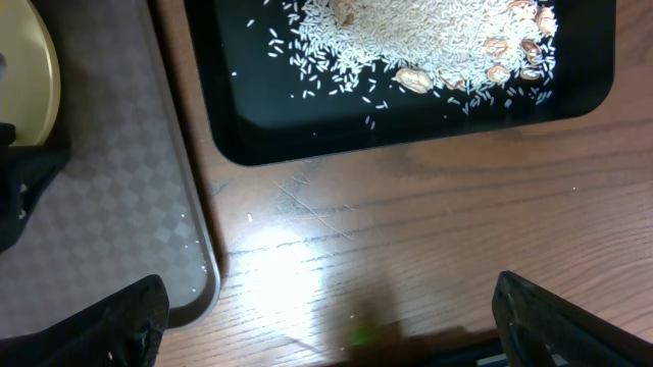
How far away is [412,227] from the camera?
0.282m

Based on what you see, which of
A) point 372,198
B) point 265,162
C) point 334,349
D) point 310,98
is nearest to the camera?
point 265,162

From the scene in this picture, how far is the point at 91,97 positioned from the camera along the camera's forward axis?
252mm

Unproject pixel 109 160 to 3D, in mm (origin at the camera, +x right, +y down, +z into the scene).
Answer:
(-171, -17, 262)

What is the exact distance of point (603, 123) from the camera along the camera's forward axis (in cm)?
26.8

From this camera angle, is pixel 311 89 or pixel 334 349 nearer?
pixel 311 89

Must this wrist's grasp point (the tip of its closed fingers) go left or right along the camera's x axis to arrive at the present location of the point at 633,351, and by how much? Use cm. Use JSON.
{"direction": "right", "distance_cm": 5.3}

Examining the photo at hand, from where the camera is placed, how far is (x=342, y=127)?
261 mm

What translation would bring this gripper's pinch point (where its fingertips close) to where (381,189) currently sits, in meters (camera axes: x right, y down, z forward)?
(0.048, -0.029, 0.180)

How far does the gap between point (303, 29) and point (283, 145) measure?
3.46 inches

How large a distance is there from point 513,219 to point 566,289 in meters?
0.088

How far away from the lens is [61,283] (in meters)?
0.282

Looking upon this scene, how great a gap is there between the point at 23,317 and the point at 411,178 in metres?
0.357

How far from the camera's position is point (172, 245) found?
27.8cm

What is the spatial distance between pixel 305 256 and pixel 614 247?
0.897 feet

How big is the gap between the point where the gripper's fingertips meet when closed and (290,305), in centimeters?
21.4

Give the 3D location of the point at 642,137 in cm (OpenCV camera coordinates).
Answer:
(26.3, -3.7, 27.1)

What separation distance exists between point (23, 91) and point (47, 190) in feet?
0.254

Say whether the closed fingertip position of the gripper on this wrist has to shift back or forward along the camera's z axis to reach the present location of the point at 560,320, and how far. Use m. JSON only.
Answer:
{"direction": "back", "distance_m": 0.026}

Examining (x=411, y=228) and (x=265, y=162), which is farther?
(x=411, y=228)

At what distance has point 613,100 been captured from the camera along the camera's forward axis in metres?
0.264

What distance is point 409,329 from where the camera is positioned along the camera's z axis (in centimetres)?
30.2

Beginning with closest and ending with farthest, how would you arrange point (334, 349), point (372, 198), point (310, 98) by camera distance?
point (310, 98) → point (372, 198) → point (334, 349)

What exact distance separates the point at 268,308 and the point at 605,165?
1.026 ft

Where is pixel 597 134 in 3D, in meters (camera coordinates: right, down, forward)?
(0.225, -0.040, 0.270)

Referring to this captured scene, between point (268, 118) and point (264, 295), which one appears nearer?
point (268, 118)

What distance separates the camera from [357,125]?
261 mm
